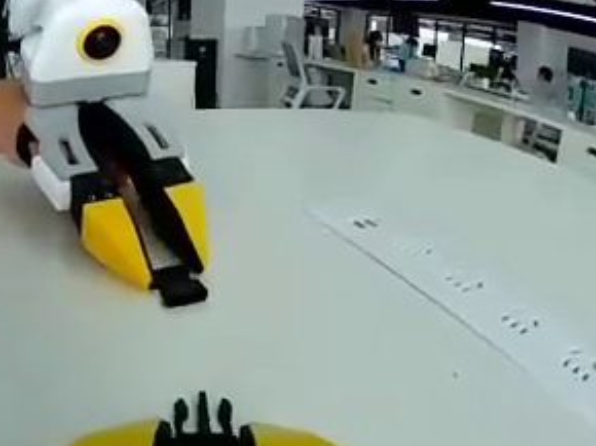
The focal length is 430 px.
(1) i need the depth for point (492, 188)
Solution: The range from the camera to point (492, 188) is 45.6cm.
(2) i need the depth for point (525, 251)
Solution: The range from the camera to point (525, 251) is 30.0cm.
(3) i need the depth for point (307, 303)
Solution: The range from the camera to point (307, 303) is 20.7cm.
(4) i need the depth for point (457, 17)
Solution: The range from the camera to point (457, 17) is 510.8cm.
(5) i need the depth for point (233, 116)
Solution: The range from the camera to point (233, 116) is 66.6cm.
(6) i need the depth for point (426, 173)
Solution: The range from the camera to point (426, 173) is 46.5cm.
